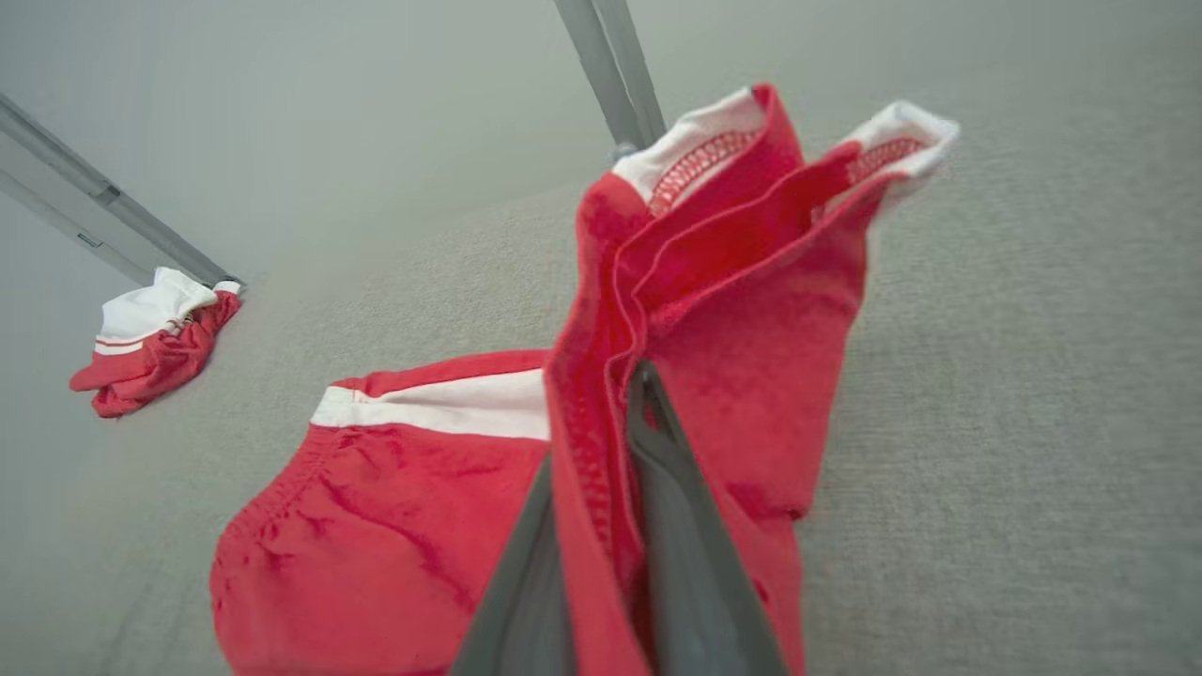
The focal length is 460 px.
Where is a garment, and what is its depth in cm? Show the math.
Position in the image: (164, 320)
Edge pixels: (104, 417), (188, 278)
Apparent span = sqrt((188 - 104)**2 + (417 - 278)**2) = 162 px
Actual span ~ 17.0 cm
Depth = focal length * actual span / apparent span = 460 * 17.0 / 162 = 48.3 cm
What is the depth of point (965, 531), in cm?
13.3
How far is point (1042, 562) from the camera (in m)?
0.122
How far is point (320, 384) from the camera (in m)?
0.314
